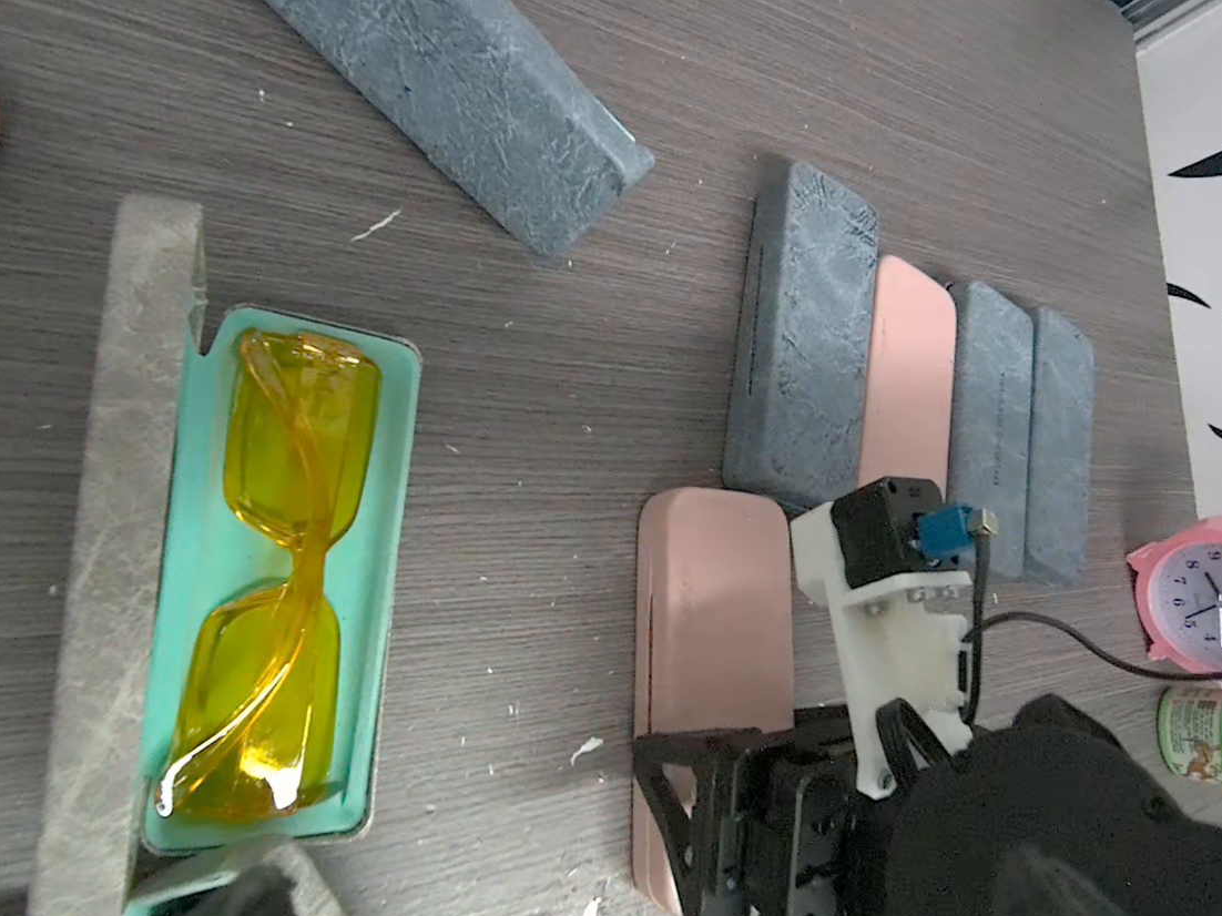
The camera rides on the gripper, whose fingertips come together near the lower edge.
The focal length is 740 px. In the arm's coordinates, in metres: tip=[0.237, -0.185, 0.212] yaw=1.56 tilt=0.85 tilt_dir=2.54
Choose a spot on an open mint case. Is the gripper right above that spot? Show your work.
Open mint case: at (105, 562)
Where the gripper would land: (341, 752)
Offset right in the image ≈ -0.068 m
Offset up in the image ≈ 0.049 m
Image right, in the arm's axes = (cos(yaw), sin(yaw)) = (cos(1.56), sin(1.56)) = (0.011, 1.000)
Image up, in the arm's axes = (-sin(yaw), cos(yaw)) = (-1.000, 0.011)
Move = offset right * image right + offset up * image up = -0.068 * (0.011, 1.000) + 0.049 * (-1.000, 0.011) = (-0.050, -0.067) m
New position = tip + move = (0.237, -0.185) + (-0.050, -0.067) = (0.187, -0.252) m
Length of the move = sqrt((-0.050)^2 + (-0.067)^2) = 0.084 m
Lined up (within 0.02 m)? 0.084 >= 0.02, so no
